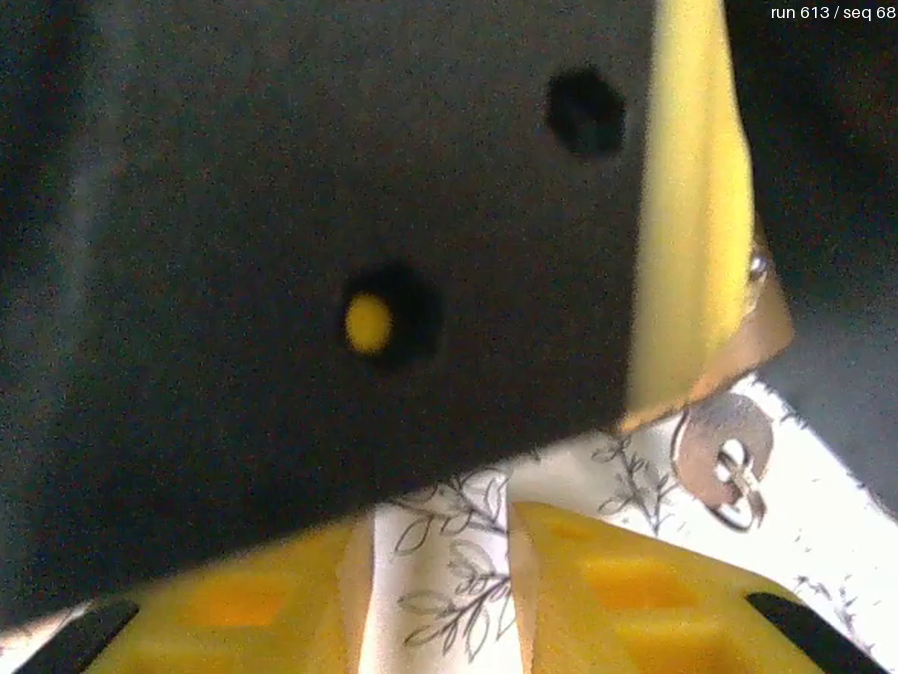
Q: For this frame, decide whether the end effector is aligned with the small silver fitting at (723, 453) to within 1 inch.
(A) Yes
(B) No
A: (B) No
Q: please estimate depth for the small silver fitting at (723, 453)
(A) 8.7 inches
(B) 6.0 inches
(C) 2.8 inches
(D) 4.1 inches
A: (D) 4.1 inches
